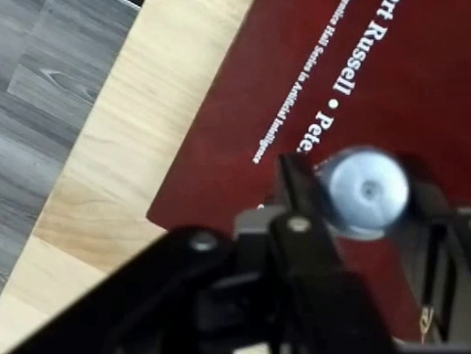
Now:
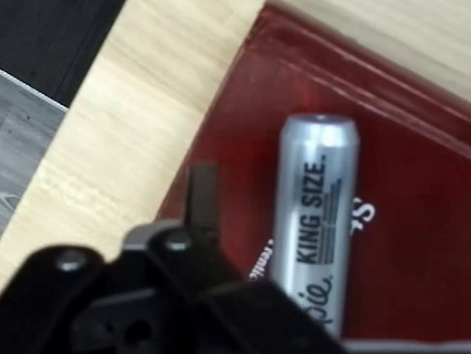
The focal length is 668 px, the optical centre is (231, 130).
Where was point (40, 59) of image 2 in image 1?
out of view
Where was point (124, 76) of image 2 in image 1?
out of view
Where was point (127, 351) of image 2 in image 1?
on the gripper
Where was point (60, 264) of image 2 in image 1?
on the gripper
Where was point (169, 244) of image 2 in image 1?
on the gripper
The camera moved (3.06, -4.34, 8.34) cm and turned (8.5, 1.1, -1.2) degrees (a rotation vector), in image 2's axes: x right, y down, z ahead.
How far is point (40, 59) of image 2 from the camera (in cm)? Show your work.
In image 1: out of view, so can't triangulate
Depth by eye ≈ 110.8 cm
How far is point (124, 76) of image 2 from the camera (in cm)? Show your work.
In image 1: out of view, so can't triangulate
Depth by eye ≈ 22.8 cm
